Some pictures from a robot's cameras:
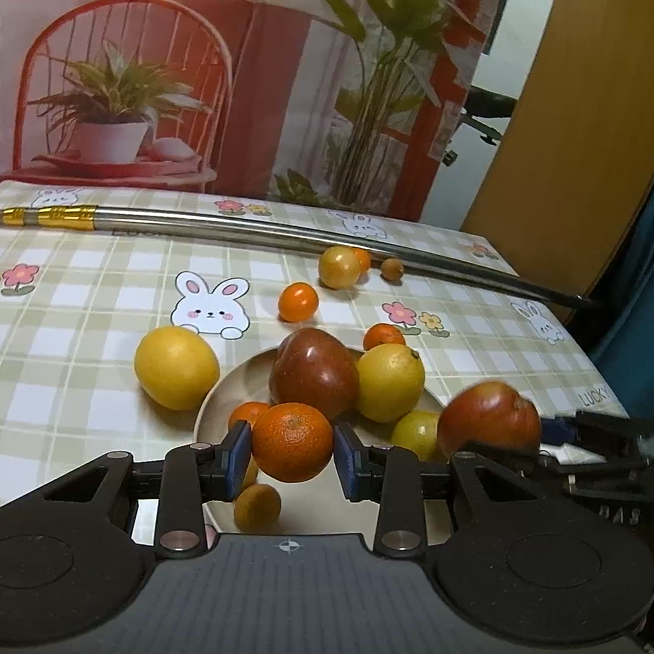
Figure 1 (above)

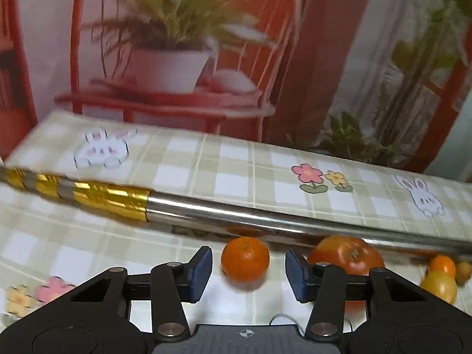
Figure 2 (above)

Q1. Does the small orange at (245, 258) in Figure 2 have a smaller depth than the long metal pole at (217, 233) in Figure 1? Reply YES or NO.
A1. YES

